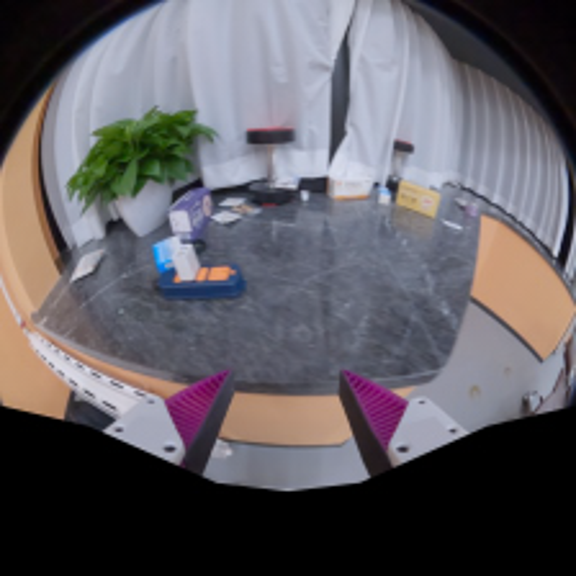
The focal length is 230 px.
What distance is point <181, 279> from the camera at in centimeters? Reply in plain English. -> Looks like 38.6 centimeters.
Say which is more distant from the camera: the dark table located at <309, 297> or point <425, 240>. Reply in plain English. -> That would be point <425, 240>.
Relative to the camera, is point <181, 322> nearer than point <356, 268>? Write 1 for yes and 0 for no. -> 1
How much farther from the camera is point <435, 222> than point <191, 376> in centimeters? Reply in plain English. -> 41.8 centimeters behind.
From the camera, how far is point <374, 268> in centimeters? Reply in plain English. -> Somewhere near 47.4 centimeters.
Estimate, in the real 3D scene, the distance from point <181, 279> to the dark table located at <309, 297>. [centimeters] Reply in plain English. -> Just about 24.1 centimeters.
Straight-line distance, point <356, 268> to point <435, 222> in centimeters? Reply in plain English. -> Estimated: 52.7 centimeters.
